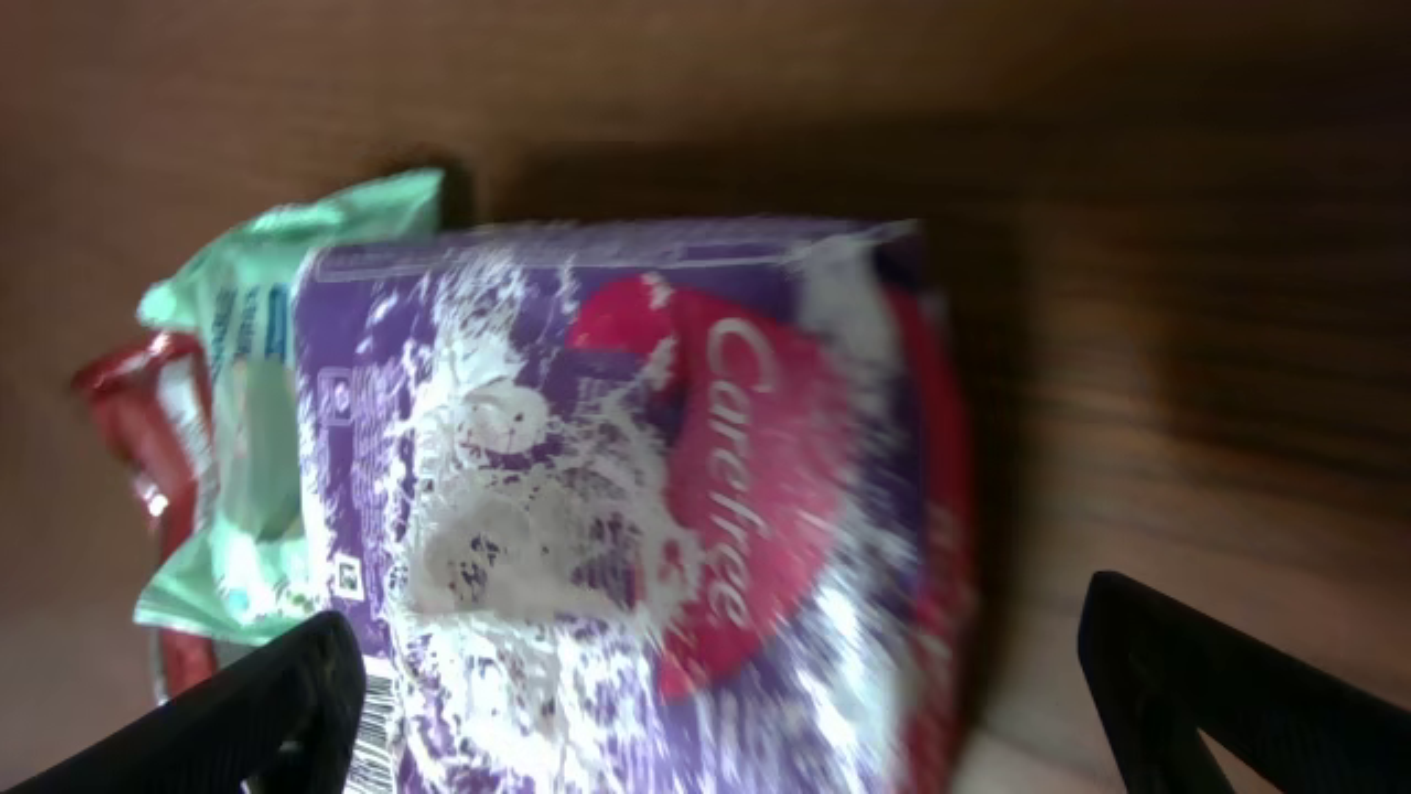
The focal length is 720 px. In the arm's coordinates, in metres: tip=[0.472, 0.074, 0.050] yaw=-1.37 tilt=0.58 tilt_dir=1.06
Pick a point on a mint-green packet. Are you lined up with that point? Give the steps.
Mint-green packet: at (228, 592)
Where the gripper would land: (698, 655)
Error right in the image ≈ -0.139 m
Error up in the image ≈ -0.019 m, ignoring height (the point only appears above the landing spot because of the viewpoint)
Image right, in the arm's axes = (cos(yaw), sin(yaw)) = (cos(-1.37), sin(-1.37)) = (0.199, -0.980)
Image up, in the arm's axes = (-sin(yaw), cos(yaw)) = (0.980, 0.199)
Move = error right × image right + error up × image up = -0.139 × (0.199, -0.980) + (-0.019) × (0.980, 0.199) = (-0.046, 0.132) m
New position = tip + move = (0.472, 0.074) + (-0.046, 0.132) = (0.426, 0.206) m
Length of the move = √((-0.046)² + 0.132²) = 0.140 m
Lined up (within 0.02 m)? 0.140 ≥ 0.02, so no
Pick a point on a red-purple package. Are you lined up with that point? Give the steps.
Red-purple package: at (633, 466)
Where the gripper would land: (698, 655)
Error right in the image ≈ -0.010 m
Error up in the image ≈ 0.025 m
Image right, in the arm's axes = (cos(yaw), sin(yaw)) = (cos(-1.37), sin(-1.37)) = (0.199, -0.980)
Image up, in the arm's axes = (-sin(yaw), cos(yaw)) = (0.980, 0.199)
Move = error right × image right + error up × image up = -0.010 × (0.199, -0.980) + 0.025 × (0.980, 0.199) = (0.023, 0.015) m
New position = tip + move = (0.472, 0.074) + (0.023, 0.015) = (0.495, 0.089) m
Length of the move = √(0.023² + 0.015²) = 0.027 m
Lined up (within 0.02 m)? 0.027 ≥ 0.02, so no
